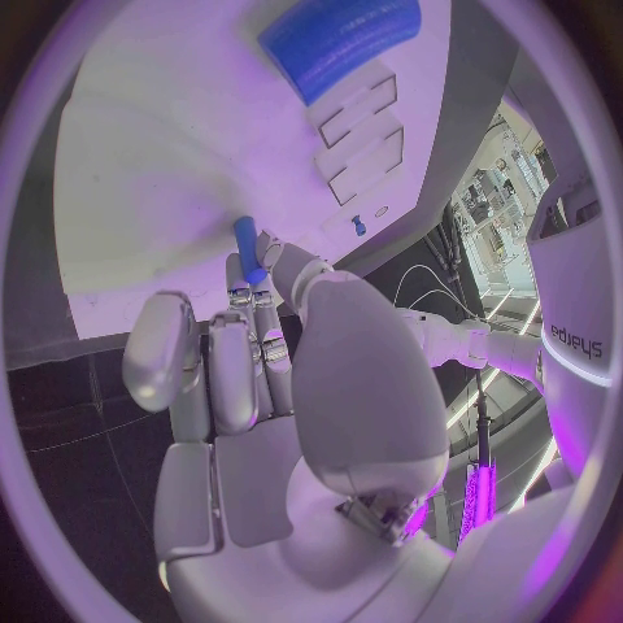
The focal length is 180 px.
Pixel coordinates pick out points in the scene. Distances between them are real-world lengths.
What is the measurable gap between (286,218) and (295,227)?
0.069 feet

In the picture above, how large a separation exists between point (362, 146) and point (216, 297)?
22.7 cm

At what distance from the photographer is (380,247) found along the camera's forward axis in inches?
16.76

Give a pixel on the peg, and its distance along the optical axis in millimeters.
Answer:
(245, 248), 122 millimeters

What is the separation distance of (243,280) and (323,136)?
0.320 feet

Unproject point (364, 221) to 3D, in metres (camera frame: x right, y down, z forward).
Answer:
(0.086, -0.105, 0.234)

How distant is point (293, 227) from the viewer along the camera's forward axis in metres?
0.183

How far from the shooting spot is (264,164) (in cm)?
10.1

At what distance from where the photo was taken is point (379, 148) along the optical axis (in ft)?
0.341

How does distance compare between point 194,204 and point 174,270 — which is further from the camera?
point 174,270

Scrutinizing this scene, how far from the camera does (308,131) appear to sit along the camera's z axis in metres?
0.092

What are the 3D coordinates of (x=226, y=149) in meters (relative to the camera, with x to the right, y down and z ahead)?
(-0.046, -0.075, 0.080)

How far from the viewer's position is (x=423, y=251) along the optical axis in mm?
627

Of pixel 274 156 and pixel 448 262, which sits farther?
pixel 448 262

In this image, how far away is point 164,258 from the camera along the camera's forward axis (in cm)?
11.9

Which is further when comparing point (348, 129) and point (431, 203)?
point (431, 203)

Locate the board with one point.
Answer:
[156,169]

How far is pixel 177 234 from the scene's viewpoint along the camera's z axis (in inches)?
4.30

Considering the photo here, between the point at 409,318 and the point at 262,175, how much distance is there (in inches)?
13.97
